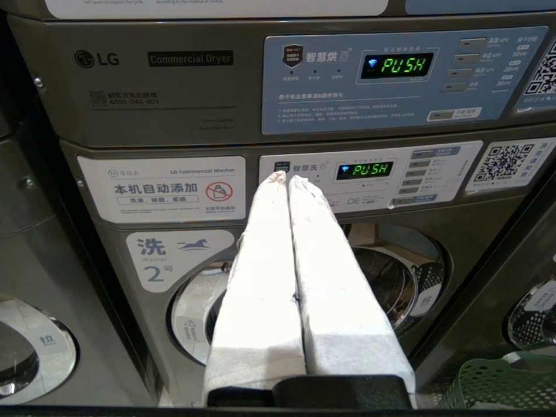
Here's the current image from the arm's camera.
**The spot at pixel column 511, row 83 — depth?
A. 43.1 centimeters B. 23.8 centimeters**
A. 43.1 centimeters

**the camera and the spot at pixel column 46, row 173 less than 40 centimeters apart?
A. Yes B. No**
B. No

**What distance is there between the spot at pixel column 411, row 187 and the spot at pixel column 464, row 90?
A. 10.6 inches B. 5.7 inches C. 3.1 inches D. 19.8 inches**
B. 5.7 inches

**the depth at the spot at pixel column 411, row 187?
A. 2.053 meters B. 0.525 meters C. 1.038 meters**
B. 0.525 meters

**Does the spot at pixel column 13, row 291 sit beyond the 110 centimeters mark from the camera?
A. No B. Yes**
A. No

